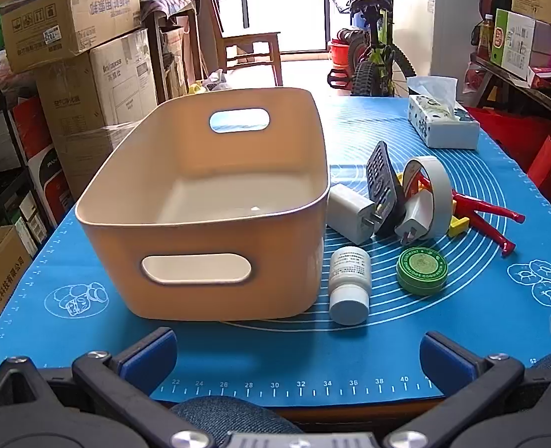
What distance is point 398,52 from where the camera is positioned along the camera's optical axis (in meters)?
1.451

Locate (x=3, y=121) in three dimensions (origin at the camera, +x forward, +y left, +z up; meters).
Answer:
(0.896, 0.853, 0.328)

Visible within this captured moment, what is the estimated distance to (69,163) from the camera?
111.8 cm

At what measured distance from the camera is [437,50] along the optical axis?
1387mm

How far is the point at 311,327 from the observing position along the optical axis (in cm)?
29.8

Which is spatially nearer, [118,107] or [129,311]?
[129,311]

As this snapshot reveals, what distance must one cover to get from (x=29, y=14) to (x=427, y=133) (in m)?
1.038

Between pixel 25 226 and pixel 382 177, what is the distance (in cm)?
112.1

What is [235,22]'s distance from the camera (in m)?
2.928

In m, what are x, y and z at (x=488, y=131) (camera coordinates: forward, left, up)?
(1.078, -0.710, 0.321)

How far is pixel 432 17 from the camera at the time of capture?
133.0 centimetres

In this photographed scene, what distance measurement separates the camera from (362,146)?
56.9 cm

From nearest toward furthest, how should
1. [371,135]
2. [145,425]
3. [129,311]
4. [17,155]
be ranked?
[145,425] < [129,311] < [371,135] < [17,155]

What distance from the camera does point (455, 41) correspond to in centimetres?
133.4

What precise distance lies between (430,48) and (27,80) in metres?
1.596

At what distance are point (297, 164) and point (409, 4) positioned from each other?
161.7cm

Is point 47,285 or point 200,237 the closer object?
point 200,237

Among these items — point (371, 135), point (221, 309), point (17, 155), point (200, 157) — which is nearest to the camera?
point (221, 309)

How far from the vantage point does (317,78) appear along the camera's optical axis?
2587mm

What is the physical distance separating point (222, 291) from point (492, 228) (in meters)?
0.300

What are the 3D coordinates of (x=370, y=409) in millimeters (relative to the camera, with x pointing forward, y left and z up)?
(236, -67, -132)

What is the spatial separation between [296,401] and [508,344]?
0.600ft

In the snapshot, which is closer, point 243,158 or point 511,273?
point 511,273
